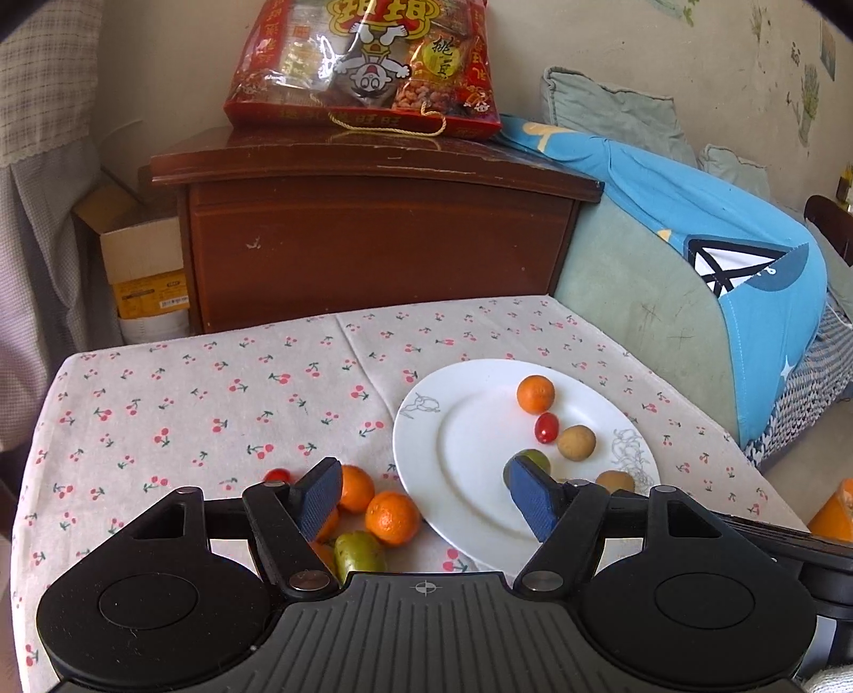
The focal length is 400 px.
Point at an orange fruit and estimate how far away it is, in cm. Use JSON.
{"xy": [392, 518], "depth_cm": 19.8}
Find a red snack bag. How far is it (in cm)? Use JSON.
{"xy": [407, 66], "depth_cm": 42.4}
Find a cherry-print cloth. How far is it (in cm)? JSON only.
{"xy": [134, 424], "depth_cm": 23.5}
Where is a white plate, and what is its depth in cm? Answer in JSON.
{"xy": [460, 422], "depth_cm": 29.1}
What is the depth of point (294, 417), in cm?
27.6
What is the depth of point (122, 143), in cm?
47.1
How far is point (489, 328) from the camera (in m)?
0.411
